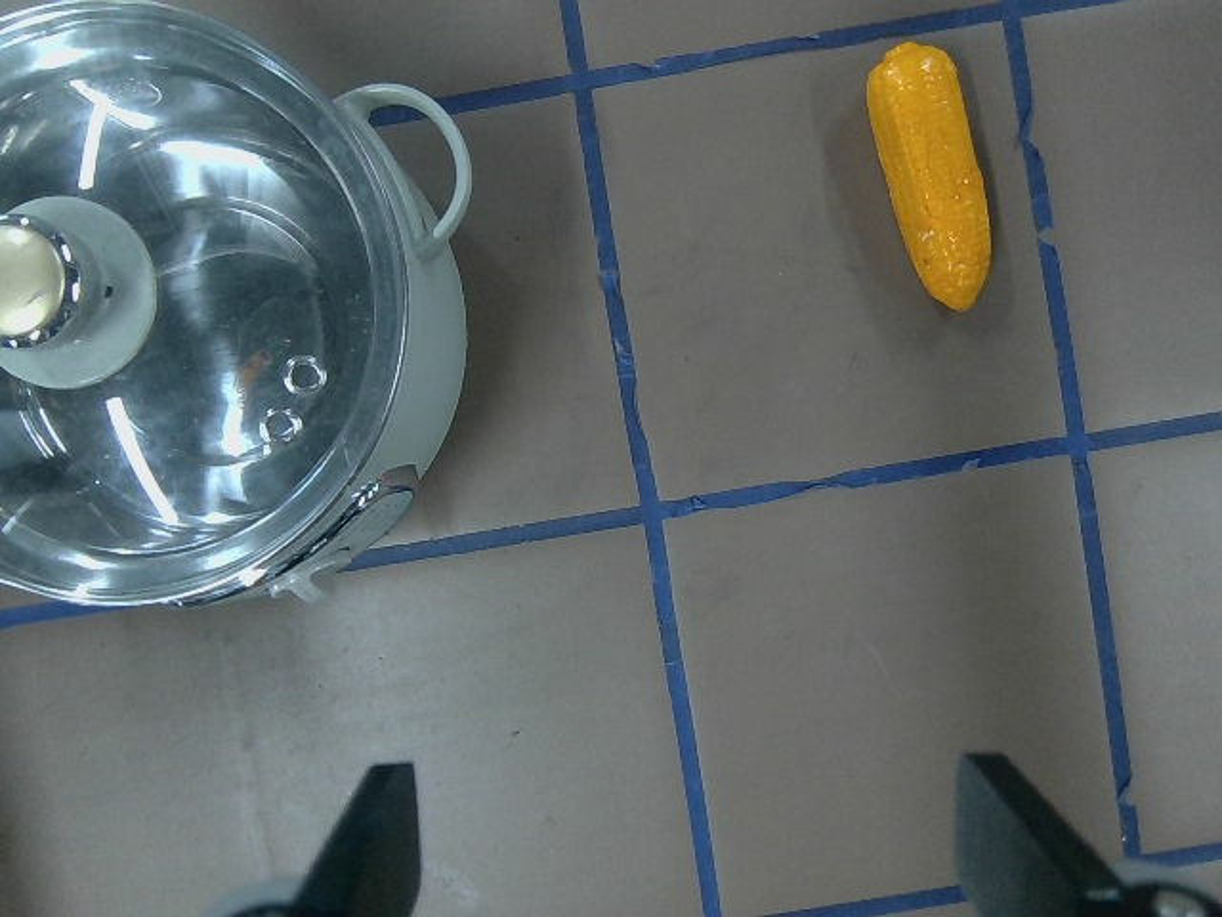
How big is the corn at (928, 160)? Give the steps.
Actual span ≈ 13.8 cm
Edge pixels: (900, 44), (965, 309)
Apparent span = √((965 - 900)² + (309 - 44)²) = 273 px
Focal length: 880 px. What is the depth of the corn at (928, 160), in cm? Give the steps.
Depth = focal length × actual span / apparent span = 880 × 13.8 / 273 = 44.5 cm
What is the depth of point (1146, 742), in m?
0.48
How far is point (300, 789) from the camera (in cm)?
49.2
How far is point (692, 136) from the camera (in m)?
0.48
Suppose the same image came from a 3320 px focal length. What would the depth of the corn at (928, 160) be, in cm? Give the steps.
Depth = focal length × actual span / apparent span = 3320 × 13.8 / 273 = 167.8 cm
